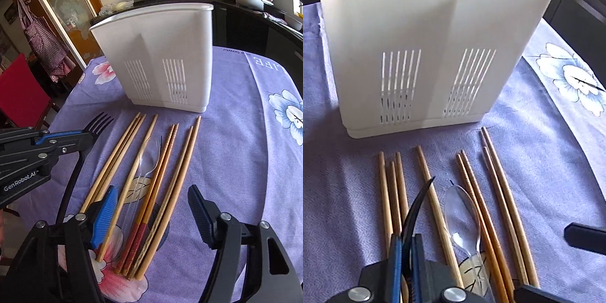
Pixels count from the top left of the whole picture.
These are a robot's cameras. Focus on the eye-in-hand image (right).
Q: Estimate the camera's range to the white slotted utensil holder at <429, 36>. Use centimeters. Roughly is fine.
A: 15
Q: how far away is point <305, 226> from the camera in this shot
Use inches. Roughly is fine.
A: 7
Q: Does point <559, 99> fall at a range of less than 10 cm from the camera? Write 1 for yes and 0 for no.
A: 0
